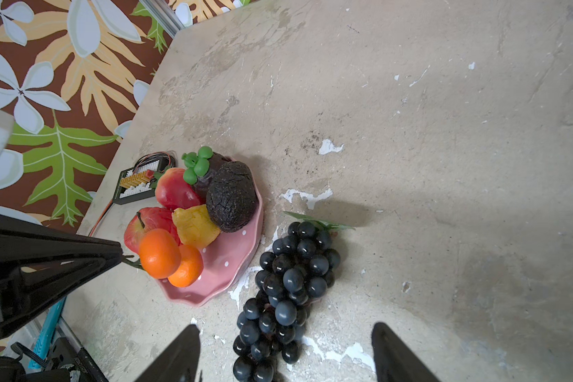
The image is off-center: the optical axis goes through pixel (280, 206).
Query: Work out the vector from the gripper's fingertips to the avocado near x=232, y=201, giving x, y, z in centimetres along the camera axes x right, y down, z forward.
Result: (-5.6, -5.6, 16.4)
